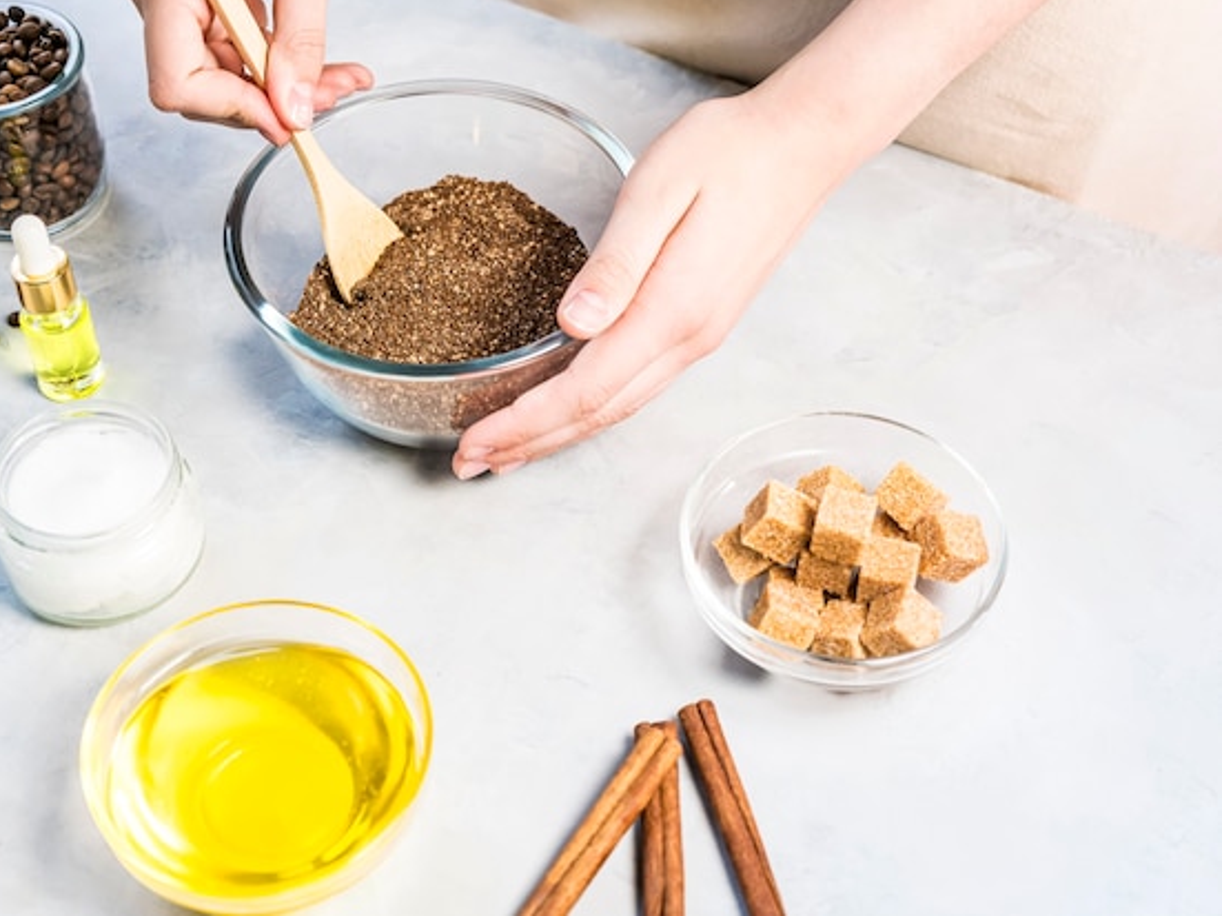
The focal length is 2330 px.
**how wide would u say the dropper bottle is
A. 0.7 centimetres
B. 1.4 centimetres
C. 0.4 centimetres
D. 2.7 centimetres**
D

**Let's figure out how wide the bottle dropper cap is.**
2.2 centimetres

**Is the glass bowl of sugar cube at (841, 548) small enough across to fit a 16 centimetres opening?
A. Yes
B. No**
A

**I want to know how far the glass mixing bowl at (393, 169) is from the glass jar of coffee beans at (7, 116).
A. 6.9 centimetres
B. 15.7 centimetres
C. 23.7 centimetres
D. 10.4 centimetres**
B

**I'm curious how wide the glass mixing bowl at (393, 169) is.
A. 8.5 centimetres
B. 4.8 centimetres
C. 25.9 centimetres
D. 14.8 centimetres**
D

